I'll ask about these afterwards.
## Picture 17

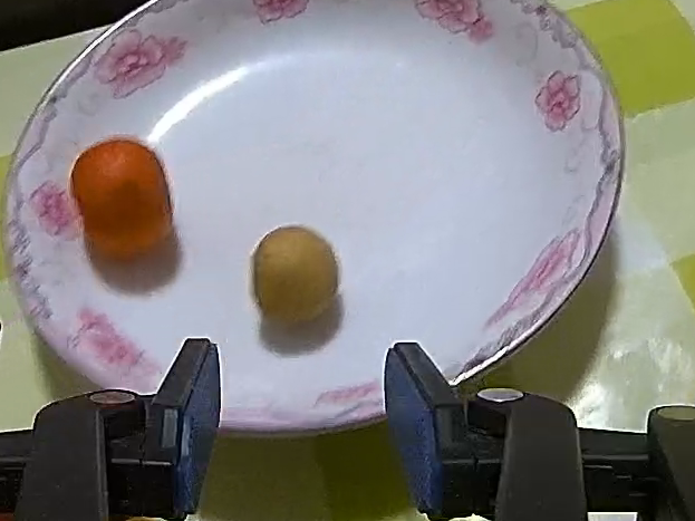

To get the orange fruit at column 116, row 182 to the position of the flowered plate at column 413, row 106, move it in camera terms 9 centimeters right, 2 centimeters up and 4 centimeters forward.
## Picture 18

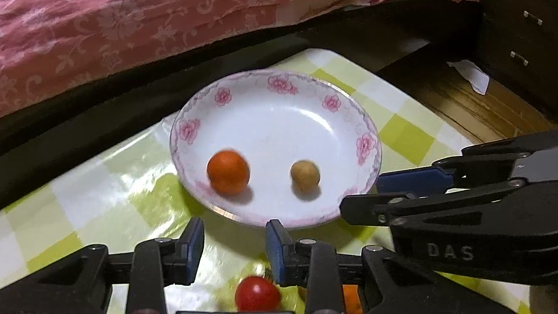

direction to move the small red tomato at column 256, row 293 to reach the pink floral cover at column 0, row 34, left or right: left
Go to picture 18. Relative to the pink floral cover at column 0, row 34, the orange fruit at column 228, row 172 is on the right in the image.
